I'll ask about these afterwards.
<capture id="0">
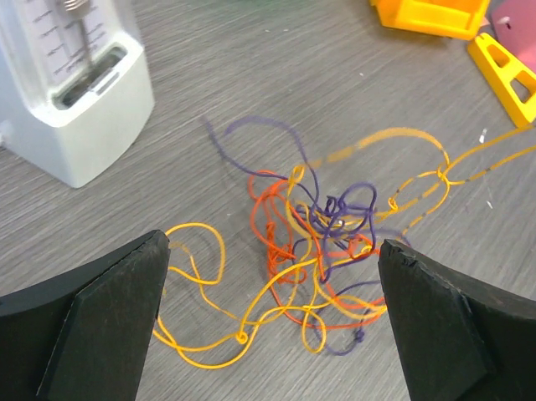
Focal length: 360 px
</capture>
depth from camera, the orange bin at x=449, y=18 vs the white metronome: farther
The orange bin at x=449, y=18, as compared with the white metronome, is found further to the right in the image.
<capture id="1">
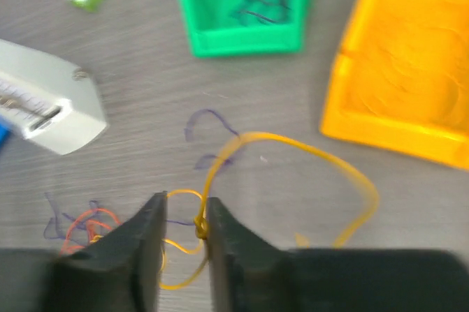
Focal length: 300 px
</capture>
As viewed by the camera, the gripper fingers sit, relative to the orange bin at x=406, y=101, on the left.
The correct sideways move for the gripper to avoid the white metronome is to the right.
